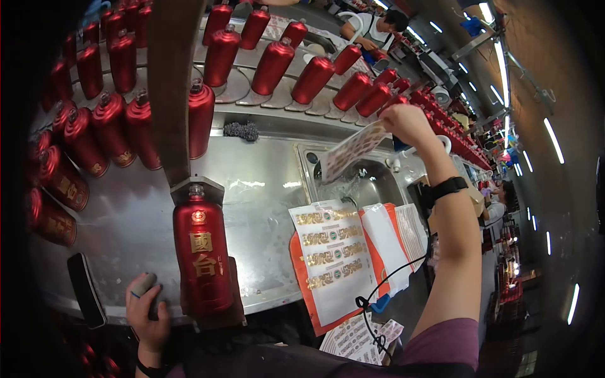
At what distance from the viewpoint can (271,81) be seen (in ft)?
1.597

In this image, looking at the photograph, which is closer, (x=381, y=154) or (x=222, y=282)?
(x=222, y=282)

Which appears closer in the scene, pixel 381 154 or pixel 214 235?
pixel 214 235

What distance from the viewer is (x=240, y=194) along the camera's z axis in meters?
0.409

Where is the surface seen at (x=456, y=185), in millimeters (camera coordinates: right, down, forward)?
(233, -10, 268)

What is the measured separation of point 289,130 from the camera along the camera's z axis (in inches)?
22.65

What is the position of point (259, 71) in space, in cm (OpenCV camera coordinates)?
(-16.6, -33.7, 45.4)

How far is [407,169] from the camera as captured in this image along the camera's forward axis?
0.691 meters

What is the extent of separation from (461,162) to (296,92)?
1502mm

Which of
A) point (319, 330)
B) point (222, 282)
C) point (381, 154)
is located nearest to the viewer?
point (222, 282)

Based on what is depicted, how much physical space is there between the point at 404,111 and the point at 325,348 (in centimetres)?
83.1

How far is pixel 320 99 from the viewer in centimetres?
65.5

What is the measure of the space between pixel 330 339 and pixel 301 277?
468 millimetres

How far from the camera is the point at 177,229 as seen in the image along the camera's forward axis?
8.61 inches

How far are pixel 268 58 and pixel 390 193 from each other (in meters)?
0.667

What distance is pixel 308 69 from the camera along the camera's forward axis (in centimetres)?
49.0

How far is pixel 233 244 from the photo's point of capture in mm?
357

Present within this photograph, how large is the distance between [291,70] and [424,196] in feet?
2.171

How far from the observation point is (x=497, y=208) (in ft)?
4.992

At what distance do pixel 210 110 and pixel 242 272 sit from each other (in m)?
0.320

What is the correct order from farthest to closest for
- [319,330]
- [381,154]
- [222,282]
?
[381,154], [319,330], [222,282]

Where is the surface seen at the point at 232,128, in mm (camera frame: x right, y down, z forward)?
(-222, -162, 451)
